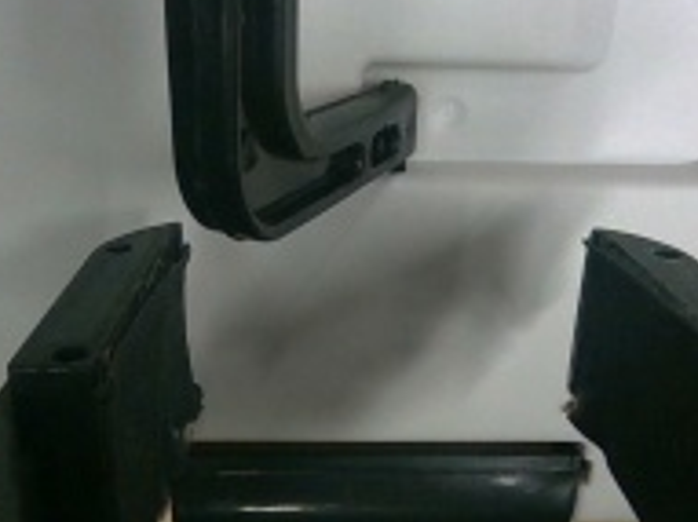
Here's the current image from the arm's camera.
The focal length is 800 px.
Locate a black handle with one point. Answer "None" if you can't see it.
243,45

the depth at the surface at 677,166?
about 0.119 meters

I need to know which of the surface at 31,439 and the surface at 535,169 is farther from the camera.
the surface at 535,169

